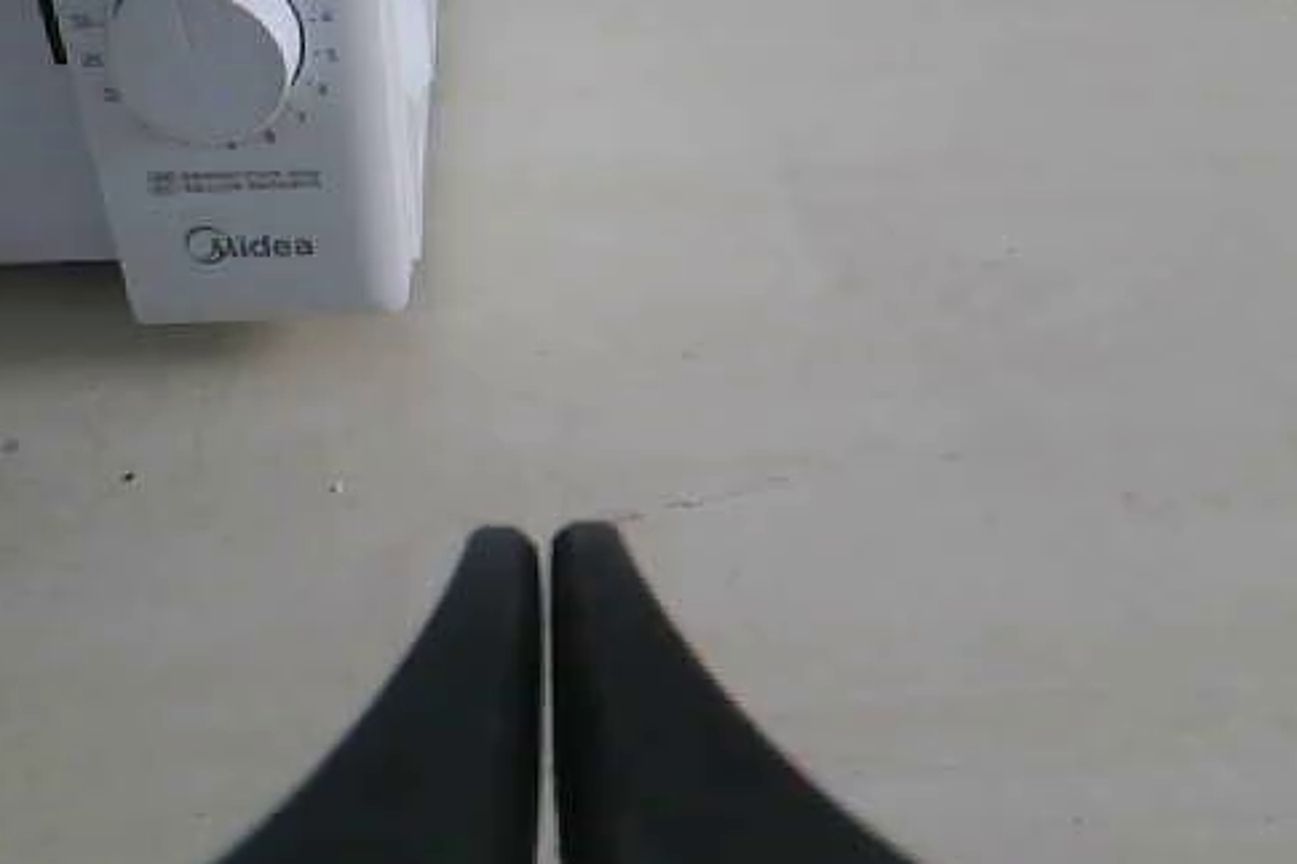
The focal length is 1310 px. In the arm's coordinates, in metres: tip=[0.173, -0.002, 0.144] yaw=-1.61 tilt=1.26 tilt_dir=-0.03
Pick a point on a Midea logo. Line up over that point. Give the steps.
Midea logo: at (250, 247)
Where the gripper would land: below the image
Gap right in the image ≈ -0.084 m
Gap up in the image ≈ 0.221 m
Image right, in the arm's axes = (cos(yaw), sin(yaw)) = (cos(-1.61), sin(-1.61)) = (-0.039, -0.999)
Image up, in the arm's axes = (-sin(yaw), cos(yaw)) = (0.999, -0.039)
Move = gap right × image right + gap up × image up = -0.084 × (-0.039, -0.999) + 0.221 × (0.999, -0.039) = (0.224, 0.075) m
Target = tip + move = (0.173, -0.002) + (0.224, 0.075) = (0.397, 0.073) m
Length of the move = √(0.224² + 0.075²) = 0.236 m
Lined up before the move (within 0.02 m)? 0.236 ≥ 0.02, so no
